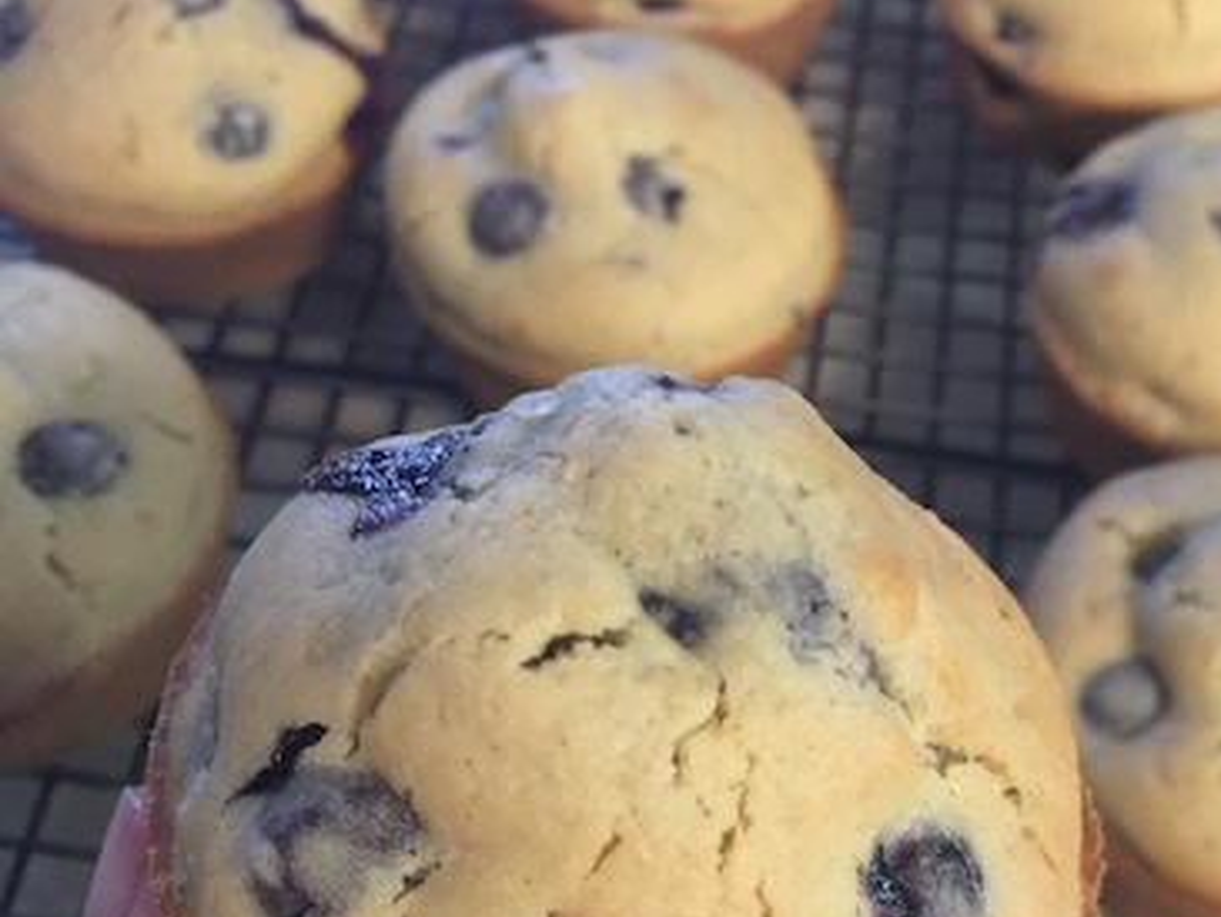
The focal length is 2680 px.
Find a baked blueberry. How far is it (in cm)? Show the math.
Pixel: (389, 476)
Endpoints: (306, 490), (466, 436)
Size in pixels = sqrt((466 - 306)^2 + (490 - 436)^2) = 169 px
Physical size: about 1.3 cm
Depth = focal length * physical size / size in pixels = 2680 * 1.3 / 169 = 20.6 cm
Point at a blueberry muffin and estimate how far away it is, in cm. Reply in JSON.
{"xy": [627, 845], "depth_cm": 18.9}
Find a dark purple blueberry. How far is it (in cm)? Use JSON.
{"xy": [322, 861], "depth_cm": 19.3}
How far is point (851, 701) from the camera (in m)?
0.193
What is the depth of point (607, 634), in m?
0.192
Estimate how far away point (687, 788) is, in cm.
18.9
